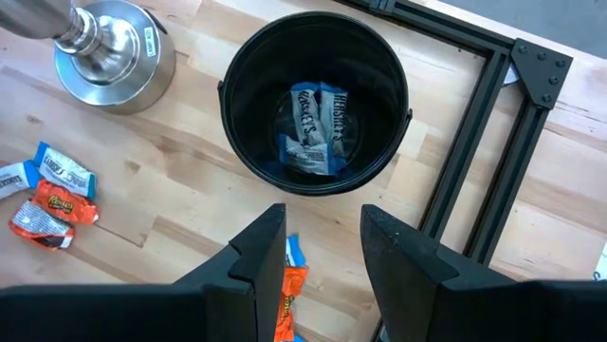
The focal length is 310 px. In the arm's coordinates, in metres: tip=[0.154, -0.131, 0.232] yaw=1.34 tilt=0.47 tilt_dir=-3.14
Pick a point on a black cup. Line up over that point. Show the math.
Black cup: pixel (316, 104)
Where the gripper would land: (337, 206)
Error right in the image ≈ -0.022 m
Error up in the image ≈ 0.113 m
Image right, in the arm's axes = (cos(yaw), sin(yaw)) = (cos(1.34), sin(1.34)) = (0.229, 0.973)
Image up, in the arm's axes = (-sin(yaw), cos(yaw)) = (-0.973, 0.229)
Move = error right * image right + error up * image up = -0.022 * (0.229, 0.973) + 0.113 * (-0.973, 0.229) = (-0.115, 0.004) m
Target = tip + move = (0.154, -0.131) + (-0.115, 0.004) = (0.039, -0.127) m
Distance to move = sqrt((-0.115)^2 + 0.004^2) = 0.115 m
Lined up before moving (within 0.02 m)? 0.115 >= 0.02, so no
